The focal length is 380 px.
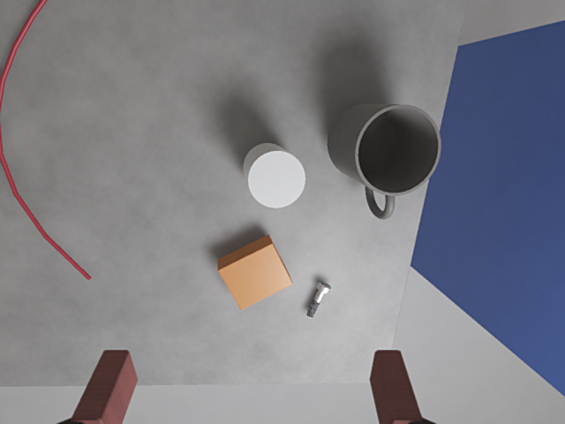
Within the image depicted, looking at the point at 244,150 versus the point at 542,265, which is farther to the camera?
the point at 542,265

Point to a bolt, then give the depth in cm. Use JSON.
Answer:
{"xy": [318, 297], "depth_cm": 49.6}

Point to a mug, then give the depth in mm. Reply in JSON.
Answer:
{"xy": [385, 150], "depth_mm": 467}

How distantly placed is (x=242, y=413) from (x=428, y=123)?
4.160 ft

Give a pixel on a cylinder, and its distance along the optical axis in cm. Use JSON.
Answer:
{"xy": [274, 175], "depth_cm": 37.6}

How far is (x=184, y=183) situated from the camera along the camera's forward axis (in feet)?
1.46

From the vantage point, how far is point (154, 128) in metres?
0.42

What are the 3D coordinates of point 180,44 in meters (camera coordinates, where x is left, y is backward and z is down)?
(0.108, -0.404, -0.177)

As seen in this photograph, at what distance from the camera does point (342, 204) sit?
1.580 ft

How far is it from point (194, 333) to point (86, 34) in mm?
365

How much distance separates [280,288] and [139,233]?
0.18m

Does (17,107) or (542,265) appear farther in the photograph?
(542,265)

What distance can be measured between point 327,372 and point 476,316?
440 mm

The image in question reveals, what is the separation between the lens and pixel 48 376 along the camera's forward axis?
1.579ft

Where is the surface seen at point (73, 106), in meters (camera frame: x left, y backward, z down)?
(0.221, -0.404, -0.112)

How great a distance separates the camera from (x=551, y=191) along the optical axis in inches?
25.88

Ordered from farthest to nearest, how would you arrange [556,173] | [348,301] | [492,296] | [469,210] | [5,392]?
1. [5,392]
2. [469,210]
3. [492,296]
4. [556,173]
5. [348,301]

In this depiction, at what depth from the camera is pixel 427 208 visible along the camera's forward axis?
1.03 m

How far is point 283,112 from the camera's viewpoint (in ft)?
1.44

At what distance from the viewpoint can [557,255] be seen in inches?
25.07

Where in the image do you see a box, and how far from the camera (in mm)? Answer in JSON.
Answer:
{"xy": [254, 272], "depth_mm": 451}
